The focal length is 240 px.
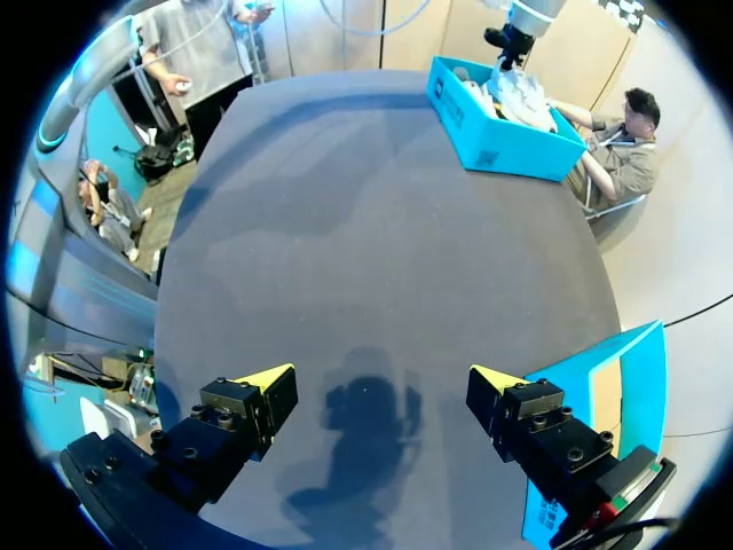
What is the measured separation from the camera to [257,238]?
36.9 centimetres

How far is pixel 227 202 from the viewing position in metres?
0.40

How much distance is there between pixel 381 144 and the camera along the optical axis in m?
0.46

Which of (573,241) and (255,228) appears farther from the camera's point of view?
(573,241)

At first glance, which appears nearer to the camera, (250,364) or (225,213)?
(250,364)

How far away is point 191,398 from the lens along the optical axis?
0.27 metres

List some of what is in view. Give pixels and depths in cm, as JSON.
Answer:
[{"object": "blue wall", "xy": [573, 377], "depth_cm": 30.4}]

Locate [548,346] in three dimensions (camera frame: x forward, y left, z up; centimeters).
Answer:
(33.1, -28.2, -11.1)

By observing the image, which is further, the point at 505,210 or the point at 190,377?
the point at 505,210

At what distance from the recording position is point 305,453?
0.26 m

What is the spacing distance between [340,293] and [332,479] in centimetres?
27.9

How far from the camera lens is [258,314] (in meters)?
0.33

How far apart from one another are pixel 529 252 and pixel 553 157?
252 millimetres

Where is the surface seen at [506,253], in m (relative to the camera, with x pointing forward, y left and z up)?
(0.384, -0.218, 0.049)

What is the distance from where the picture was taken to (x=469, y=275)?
36.6cm

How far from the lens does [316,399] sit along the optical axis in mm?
293

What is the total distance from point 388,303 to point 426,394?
0.14 metres

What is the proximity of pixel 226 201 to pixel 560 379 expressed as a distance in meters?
0.71
